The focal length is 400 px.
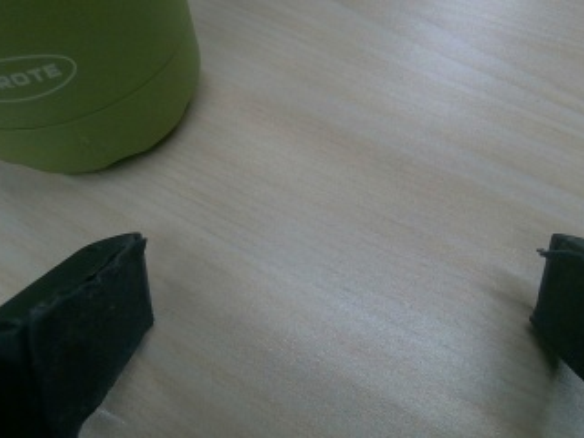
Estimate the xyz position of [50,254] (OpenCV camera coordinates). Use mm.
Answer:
(-64, 9, 107)

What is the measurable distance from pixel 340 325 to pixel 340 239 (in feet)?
0.075

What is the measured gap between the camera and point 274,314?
0.321 ft

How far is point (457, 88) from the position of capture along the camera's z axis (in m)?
0.130

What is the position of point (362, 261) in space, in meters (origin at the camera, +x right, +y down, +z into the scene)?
(0.018, 0.011, 0.103)

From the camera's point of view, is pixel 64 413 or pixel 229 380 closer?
pixel 64 413

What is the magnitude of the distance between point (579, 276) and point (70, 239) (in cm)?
11.8

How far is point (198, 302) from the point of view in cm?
10.0

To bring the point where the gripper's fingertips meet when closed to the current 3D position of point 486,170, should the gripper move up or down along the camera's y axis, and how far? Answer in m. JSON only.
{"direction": "up", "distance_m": 0.021}

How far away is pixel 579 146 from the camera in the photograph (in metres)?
0.118

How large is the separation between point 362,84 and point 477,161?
0.146 feet

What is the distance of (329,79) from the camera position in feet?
0.435

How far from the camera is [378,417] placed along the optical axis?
87 mm

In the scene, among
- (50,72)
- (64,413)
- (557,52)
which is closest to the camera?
(64,413)

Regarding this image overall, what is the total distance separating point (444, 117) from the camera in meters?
0.124

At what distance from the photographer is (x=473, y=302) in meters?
0.098

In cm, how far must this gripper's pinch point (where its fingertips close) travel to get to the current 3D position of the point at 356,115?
4.2

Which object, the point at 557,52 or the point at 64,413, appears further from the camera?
the point at 557,52

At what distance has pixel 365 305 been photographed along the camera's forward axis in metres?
0.098

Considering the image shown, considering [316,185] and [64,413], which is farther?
[316,185]

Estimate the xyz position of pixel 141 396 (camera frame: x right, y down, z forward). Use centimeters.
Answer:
(-3.4, 4.0, 9.0)

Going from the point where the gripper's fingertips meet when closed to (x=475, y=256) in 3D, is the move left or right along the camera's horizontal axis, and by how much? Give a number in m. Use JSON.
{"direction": "right", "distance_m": 0.036}

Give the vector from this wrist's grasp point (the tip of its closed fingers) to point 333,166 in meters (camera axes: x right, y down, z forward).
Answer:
(0.000, -0.022, 0.005)

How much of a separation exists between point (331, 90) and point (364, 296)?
7.0cm

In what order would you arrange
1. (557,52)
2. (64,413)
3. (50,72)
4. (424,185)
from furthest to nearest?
1. (557,52)
2. (424,185)
3. (50,72)
4. (64,413)

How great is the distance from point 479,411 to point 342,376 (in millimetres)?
31

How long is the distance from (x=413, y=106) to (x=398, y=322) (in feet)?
0.229
